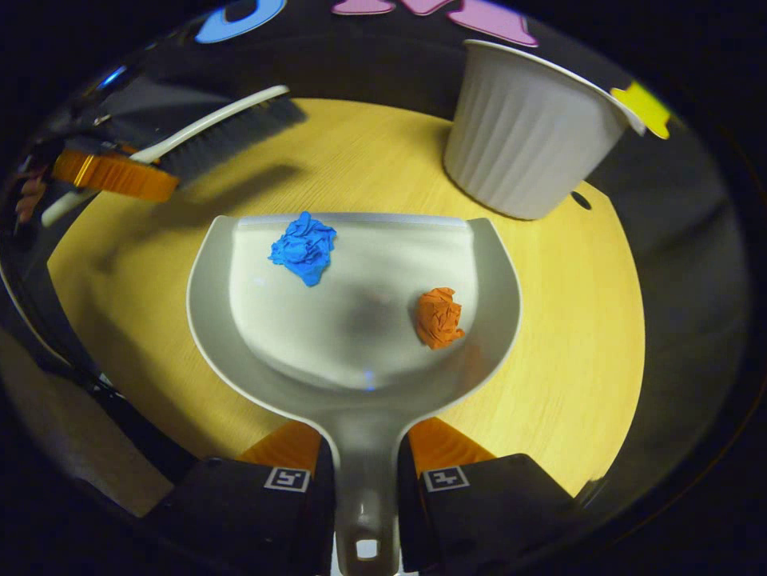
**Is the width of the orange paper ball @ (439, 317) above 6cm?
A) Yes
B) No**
B

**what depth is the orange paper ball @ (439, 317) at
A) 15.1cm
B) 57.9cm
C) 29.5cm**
A

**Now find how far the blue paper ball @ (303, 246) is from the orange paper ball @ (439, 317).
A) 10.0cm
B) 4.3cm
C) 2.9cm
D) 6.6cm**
A

